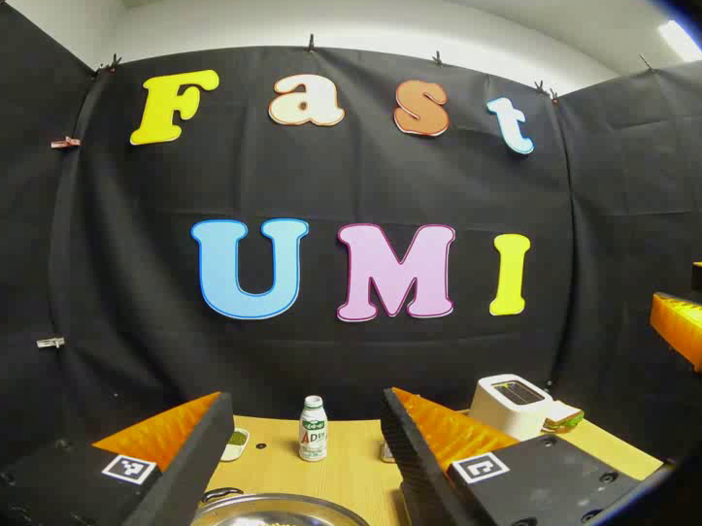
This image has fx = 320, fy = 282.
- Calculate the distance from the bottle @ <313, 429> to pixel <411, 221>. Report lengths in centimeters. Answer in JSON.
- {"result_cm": 67.6}
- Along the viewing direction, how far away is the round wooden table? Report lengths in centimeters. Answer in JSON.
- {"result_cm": null}
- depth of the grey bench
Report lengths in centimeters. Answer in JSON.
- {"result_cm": null}
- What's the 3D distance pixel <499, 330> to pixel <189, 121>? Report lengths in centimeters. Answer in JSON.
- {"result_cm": 126.0}
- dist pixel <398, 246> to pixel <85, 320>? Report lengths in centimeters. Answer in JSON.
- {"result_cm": 102.1}
